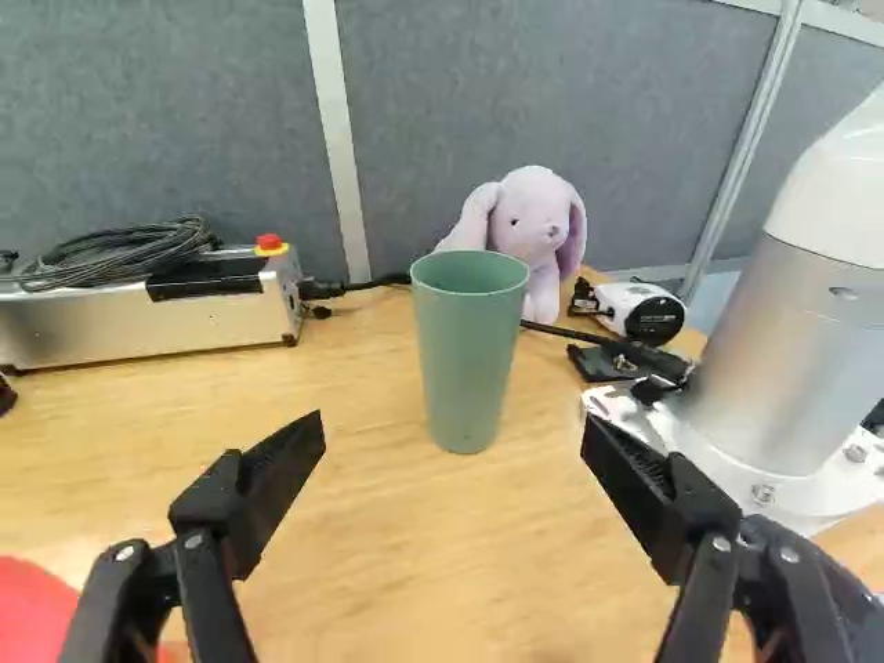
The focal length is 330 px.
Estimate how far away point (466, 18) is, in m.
0.49
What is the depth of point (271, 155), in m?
0.52
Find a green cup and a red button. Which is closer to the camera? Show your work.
Green cup: pixel (471, 348), depth ~ 23.6 cm
Red button: pixel (268, 242), depth ~ 46.2 cm
Compare the depths: 23.6 < 46.2
Answer: green cup
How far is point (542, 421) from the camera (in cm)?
34.8
